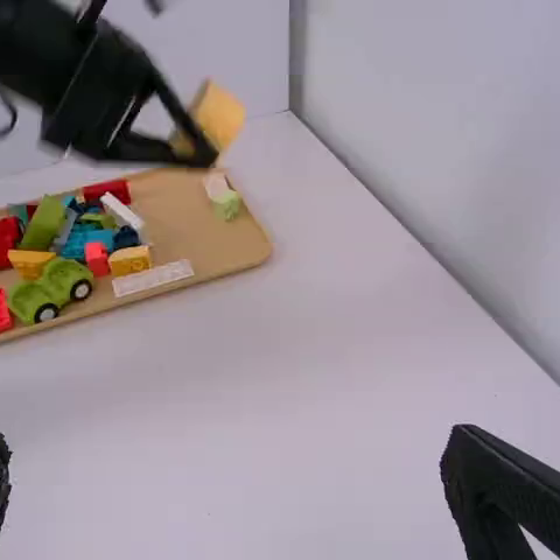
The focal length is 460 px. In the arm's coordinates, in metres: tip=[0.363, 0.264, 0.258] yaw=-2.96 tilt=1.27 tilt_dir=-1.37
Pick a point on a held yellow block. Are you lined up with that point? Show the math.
Held yellow block: pixel (221, 113)
Where the gripper would land if it went straight down: below the image
Gap right in the image ≈ -0.006 m
Gap up in the image ≈ 0.244 m
Image right, in the arm's axes = (cos(yaw), sin(yaw)) = (cos(-2.96), sin(-2.96)) = (-0.984, -0.181)
Image up, in the arm's axes = (-sin(yaw), cos(yaw)) = (0.181, -0.984)
Move = gap right * image right + gap up * image up = -0.006 * (-0.984, -0.181) + 0.244 * (0.181, -0.984) = (0.050, -0.239) m
New position = tip + move = (0.363, 0.264) + (0.050, -0.239) = (0.413, 0.025) m
Length of the move = sqrt(0.050^2 + (-0.239)^2) = 0.244 m
Lined up (within 0.02 m)? 0.244 >= 0.02, so no
